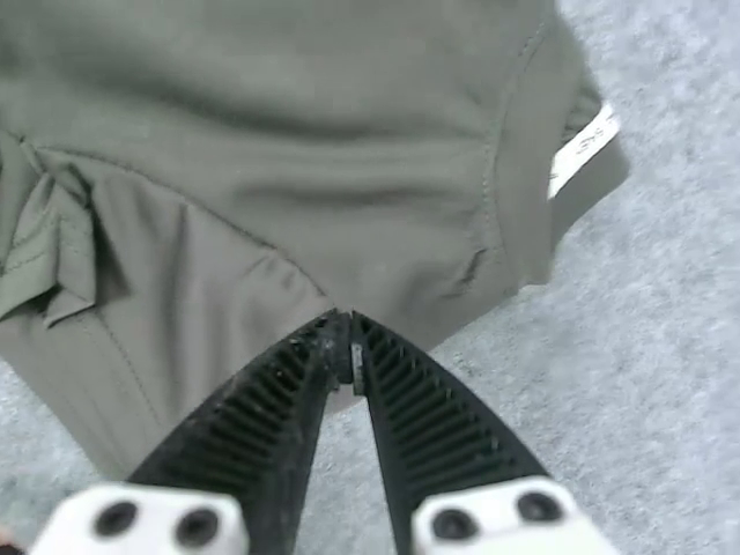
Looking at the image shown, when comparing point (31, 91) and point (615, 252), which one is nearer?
point (31, 91)

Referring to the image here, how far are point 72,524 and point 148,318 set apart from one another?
114mm

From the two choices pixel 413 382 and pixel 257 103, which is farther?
pixel 257 103

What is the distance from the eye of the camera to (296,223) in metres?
0.183

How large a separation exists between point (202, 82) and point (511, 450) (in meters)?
0.135

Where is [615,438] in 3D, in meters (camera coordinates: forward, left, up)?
(0.254, -0.121, -0.081)

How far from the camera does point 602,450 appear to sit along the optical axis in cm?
25.4

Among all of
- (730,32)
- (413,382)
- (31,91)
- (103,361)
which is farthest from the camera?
(730,32)

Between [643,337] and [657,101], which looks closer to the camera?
[657,101]

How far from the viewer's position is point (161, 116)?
16.5 centimetres

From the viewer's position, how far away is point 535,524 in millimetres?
73

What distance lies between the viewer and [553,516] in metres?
0.074

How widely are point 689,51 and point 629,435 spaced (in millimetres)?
173

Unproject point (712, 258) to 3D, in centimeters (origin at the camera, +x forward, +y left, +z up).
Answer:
(23.7, -15.7, 0.5)

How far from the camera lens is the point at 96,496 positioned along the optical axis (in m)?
0.075

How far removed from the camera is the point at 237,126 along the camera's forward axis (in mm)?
169

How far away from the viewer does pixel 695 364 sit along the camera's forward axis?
0.254 m

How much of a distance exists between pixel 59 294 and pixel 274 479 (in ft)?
0.396

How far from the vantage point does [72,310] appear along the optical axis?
17.2cm

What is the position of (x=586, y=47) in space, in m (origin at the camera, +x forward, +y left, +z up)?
(0.191, -0.081, 0.081)

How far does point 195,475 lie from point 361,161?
4.84 inches

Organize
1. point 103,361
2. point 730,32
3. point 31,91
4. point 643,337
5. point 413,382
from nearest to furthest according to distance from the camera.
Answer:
point 413,382 < point 31,91 < point 103,361 < point 730,32 < point 643,337
